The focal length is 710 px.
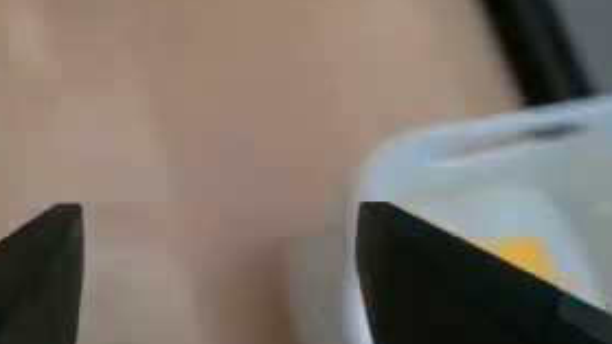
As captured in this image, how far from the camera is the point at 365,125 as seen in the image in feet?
0.960

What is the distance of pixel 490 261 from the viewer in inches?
3.51

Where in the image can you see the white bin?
(588, 283)

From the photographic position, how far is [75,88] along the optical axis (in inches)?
9.91

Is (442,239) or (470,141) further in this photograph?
(470,141)

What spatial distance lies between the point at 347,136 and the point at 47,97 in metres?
0.117

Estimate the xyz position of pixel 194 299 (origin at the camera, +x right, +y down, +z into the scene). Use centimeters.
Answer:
(-3.9, 4.4, 24.8)

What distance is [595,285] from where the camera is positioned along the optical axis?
0.304 m

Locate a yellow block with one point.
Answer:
(518, 255)

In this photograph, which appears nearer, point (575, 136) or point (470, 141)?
point (470, 141)

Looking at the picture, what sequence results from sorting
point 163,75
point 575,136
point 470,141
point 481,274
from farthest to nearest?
point 163,75, point 575,136, point 470,141, point 481,274

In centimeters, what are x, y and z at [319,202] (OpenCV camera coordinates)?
(0.4, 1.1, 27.6)

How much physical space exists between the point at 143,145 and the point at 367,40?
0.107 metres

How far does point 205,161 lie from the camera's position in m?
0.263

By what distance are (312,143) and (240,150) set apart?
2.9 centimetres

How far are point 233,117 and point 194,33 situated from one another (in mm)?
37

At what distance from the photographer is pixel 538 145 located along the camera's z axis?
25.2 centimetres

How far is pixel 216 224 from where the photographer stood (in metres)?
0.258

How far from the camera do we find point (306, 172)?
277 mm
